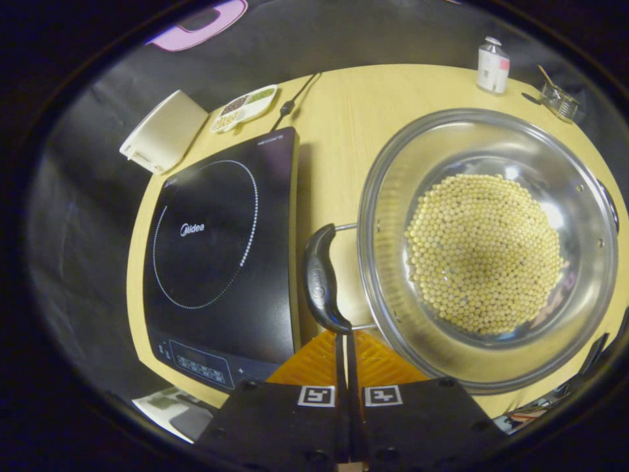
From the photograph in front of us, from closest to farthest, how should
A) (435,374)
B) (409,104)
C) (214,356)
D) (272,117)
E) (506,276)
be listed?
(435,374)
(506,276)
(214,356)
(409,104)
(272,117)

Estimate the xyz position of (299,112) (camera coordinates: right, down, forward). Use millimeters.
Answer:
(-36, -254, 322)

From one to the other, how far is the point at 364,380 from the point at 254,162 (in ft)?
0.83

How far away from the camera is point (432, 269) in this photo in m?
0.17

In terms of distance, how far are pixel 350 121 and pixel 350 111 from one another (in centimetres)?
3.4

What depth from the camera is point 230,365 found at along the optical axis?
163 mm

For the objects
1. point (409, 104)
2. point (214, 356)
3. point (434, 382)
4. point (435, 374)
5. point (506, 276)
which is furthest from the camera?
point (409, 104)

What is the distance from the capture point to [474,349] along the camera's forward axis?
122 millimetres

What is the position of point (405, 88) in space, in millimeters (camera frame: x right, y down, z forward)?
(153, -313, 267)

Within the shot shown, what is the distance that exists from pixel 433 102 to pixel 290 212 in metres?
0.31

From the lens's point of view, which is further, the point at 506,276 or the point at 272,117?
the point at 272,117

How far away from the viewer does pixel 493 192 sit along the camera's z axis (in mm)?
165

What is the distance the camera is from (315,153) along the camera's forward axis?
272mm

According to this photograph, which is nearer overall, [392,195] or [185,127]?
[392,195]

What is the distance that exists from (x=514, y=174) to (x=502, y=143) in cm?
4.6

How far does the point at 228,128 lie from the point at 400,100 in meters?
0.34

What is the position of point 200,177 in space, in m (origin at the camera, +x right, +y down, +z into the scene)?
(-0.167, -0.094, 0.260)

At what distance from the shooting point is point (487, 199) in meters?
0.17

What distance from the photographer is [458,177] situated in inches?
7.23

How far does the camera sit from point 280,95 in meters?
0.38

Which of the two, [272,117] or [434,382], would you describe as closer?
[434,382]

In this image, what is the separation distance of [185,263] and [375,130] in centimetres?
31.2

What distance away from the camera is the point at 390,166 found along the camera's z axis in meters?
0.15
